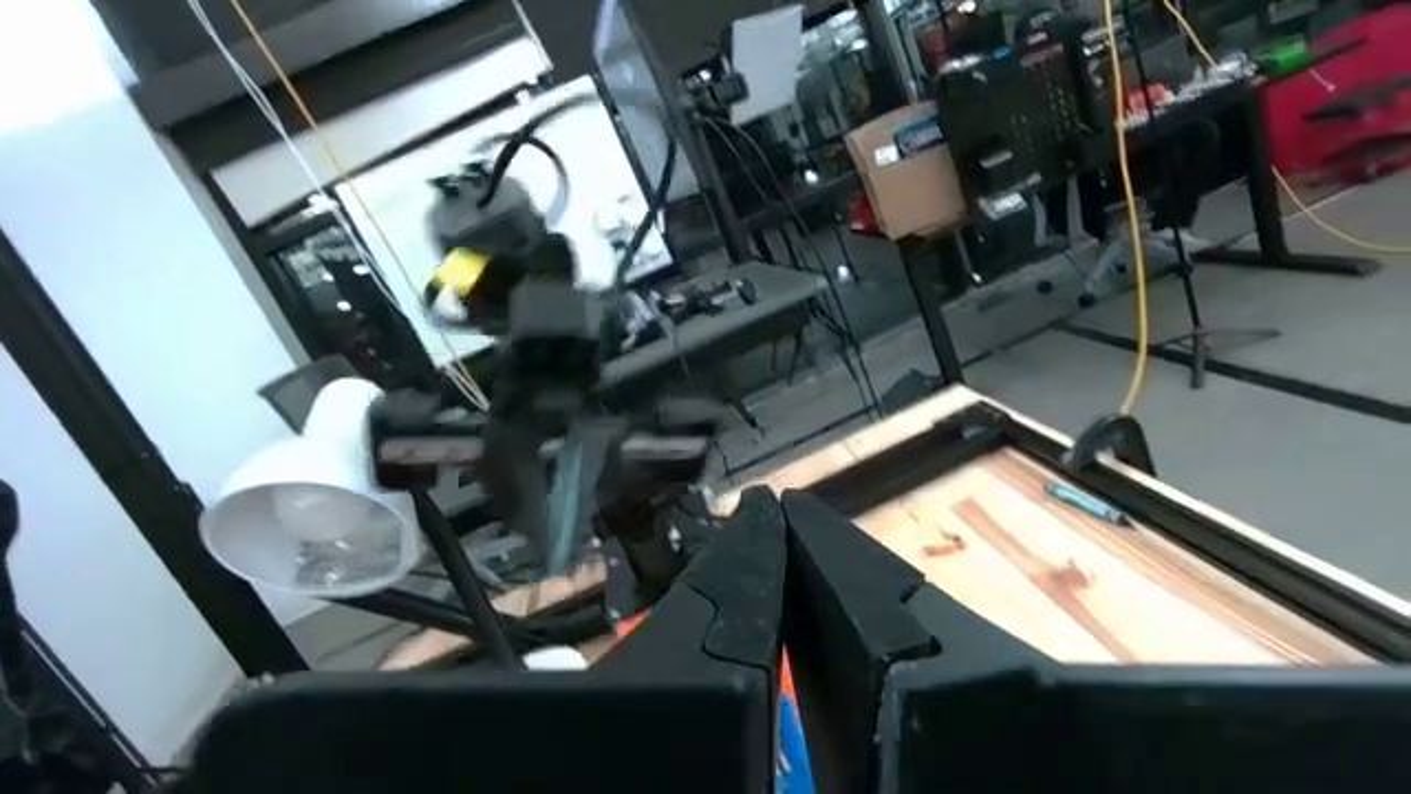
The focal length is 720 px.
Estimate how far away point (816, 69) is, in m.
3.450
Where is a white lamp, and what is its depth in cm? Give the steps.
Location: (311, 532)
Edge pixels: (271, 447), (397, 579)
Size in pixels = √((397 − 271)² + (579 − 447)²) = 182 px
True size ≈ 12.8 cm
Distance = focal length × true size ÷ size in pixels = 720 × 12.8 ÷ 182 = 50.6 cm
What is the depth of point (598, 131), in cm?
303.1
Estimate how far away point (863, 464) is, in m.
0.772
